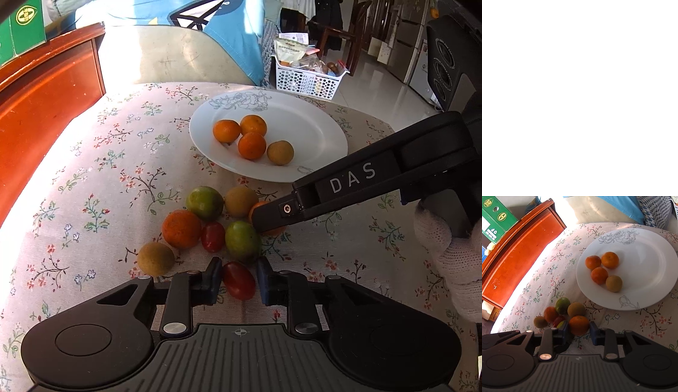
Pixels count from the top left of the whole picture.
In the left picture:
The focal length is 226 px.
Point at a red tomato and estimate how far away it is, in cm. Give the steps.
Position in the image: (239, 280)
Endpoints: (239, 262), (239, 300)
Apparent size = 300 - 262 = 38 px
Actual size ≈ 2.4 cm
Depth = focal length × actual size / apparent size = 226 × 2.4 / 38 = 14.3 cm
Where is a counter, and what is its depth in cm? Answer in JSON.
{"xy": [106, 169], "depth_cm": 23.2}
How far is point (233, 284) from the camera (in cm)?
13.6
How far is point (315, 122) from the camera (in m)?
0.296
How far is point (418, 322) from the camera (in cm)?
4.9
